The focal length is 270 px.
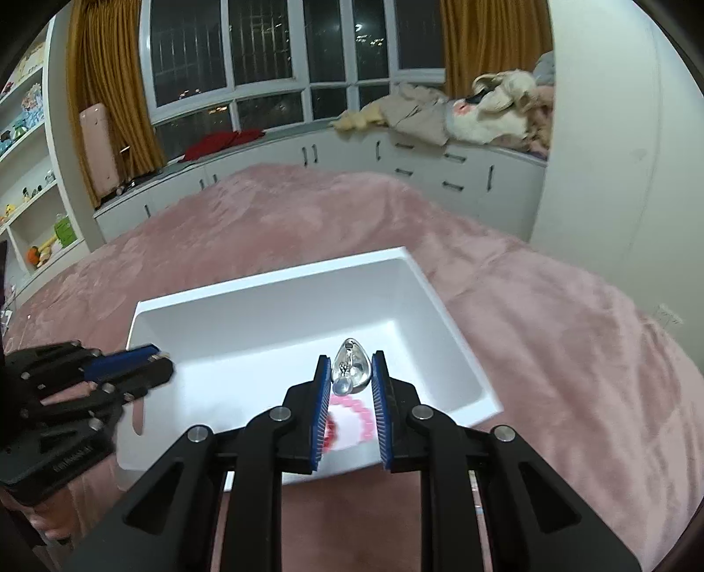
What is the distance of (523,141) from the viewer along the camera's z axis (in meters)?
0.92

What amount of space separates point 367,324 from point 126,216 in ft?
4.93

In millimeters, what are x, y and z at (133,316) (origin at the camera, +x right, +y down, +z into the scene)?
(-345, 38, 321)

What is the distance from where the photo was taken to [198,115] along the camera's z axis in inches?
57.84

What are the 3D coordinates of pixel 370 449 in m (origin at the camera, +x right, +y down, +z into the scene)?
(0.011, 0.094, 0.142)

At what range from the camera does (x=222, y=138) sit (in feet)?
4.69

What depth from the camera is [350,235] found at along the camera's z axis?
0.49 meters

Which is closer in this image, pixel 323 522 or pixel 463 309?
pixel 323 522

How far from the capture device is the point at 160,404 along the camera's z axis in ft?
0.70

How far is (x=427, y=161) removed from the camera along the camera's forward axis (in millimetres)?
1399

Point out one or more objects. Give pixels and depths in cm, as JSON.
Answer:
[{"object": "silver teardrop pendant", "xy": [349, 365], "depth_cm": 12.2}]

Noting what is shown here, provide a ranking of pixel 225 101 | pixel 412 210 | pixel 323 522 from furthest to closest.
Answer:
1. pixel 225 101
2. pixel 412 210
3. pixel 323 522

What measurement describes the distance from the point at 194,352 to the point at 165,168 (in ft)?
5.78

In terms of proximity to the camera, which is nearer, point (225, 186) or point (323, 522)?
point (323, 522)

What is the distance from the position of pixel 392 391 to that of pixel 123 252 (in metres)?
0.88

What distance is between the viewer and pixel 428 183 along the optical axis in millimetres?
1484

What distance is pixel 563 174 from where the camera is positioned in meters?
0.63

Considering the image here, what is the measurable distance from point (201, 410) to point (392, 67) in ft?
8.32
